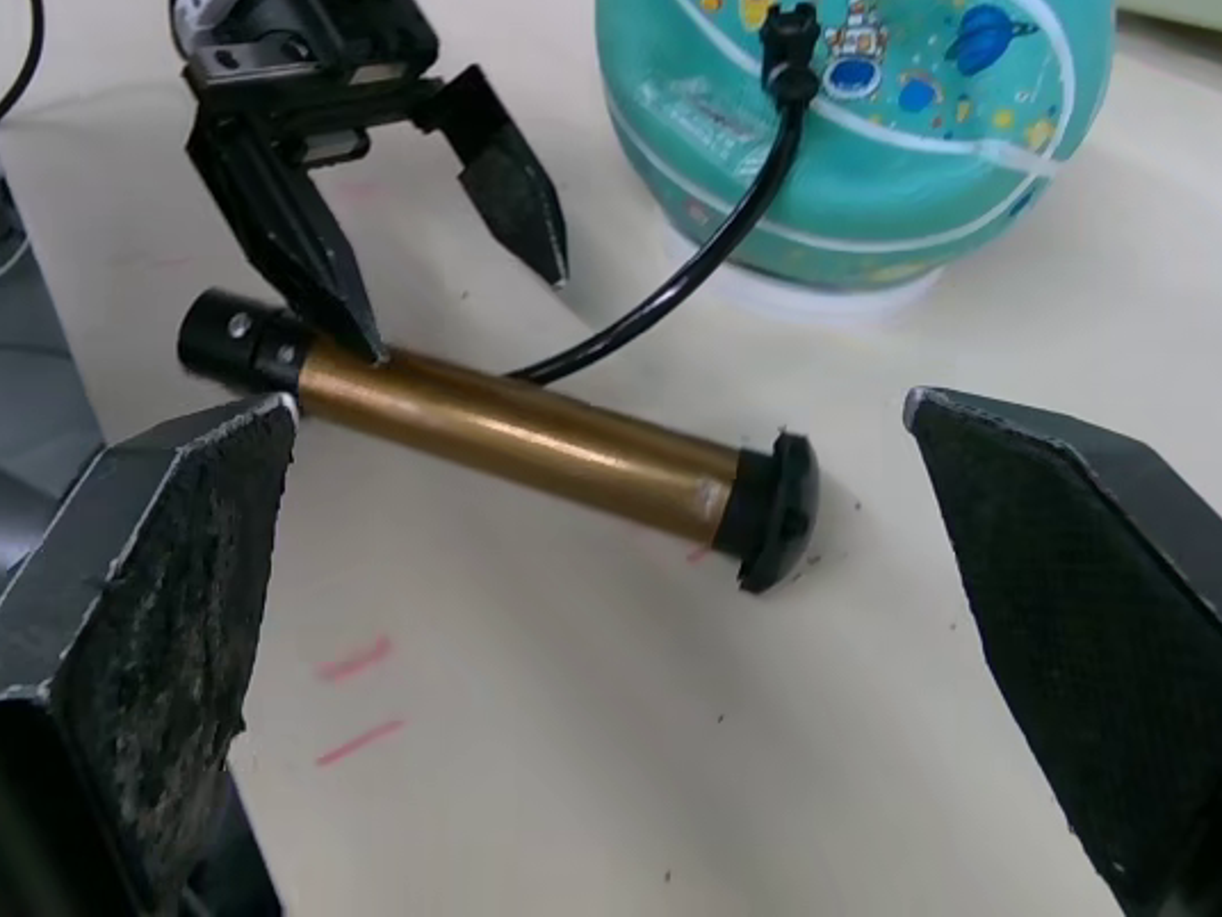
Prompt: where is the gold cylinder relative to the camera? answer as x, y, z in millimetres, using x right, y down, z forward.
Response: (2, 20, 250)

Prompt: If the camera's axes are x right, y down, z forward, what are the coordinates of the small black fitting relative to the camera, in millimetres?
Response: (86, -102, 278)

